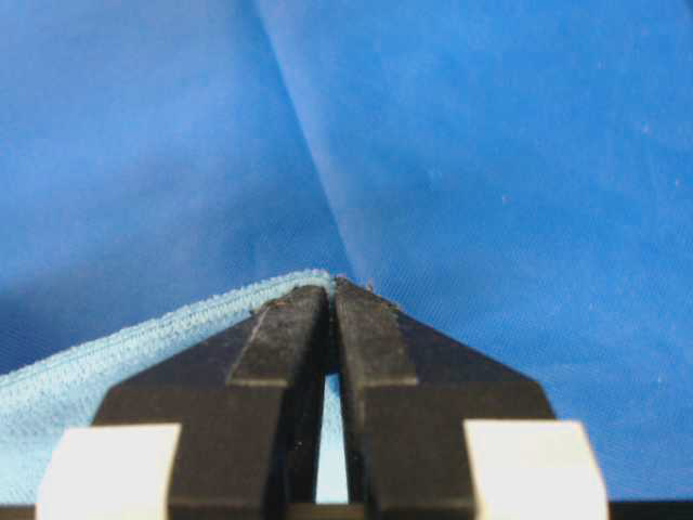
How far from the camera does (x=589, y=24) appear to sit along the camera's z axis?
0.279 m

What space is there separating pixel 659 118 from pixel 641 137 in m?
0.012

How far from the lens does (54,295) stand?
0.773 feet

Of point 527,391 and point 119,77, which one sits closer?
point 527,391

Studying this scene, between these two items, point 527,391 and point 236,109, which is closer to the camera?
point 527,391

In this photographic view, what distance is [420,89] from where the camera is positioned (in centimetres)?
26.6

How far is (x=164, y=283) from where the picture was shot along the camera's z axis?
0.239m

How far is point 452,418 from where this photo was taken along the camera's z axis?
7.7 centimetres

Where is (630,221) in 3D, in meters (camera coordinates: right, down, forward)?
(0.106, -0.018, 0.258)

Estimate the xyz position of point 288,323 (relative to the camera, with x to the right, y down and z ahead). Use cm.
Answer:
(-0.9, 0.9, 11.4)

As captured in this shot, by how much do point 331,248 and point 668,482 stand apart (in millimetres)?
137

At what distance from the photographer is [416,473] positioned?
0.069 meters

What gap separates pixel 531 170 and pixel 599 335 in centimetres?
6.4

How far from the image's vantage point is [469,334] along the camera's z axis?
24.2 cm

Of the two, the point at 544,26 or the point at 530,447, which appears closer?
the point at 530,447

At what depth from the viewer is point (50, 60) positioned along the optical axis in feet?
0.853

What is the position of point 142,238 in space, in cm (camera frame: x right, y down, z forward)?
(-6.9, -1.1, 24.3)

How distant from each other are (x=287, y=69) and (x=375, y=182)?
0.055m

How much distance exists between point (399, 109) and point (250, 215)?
6.9 centimetres

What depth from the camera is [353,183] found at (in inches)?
9.99

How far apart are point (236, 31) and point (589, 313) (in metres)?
0.167
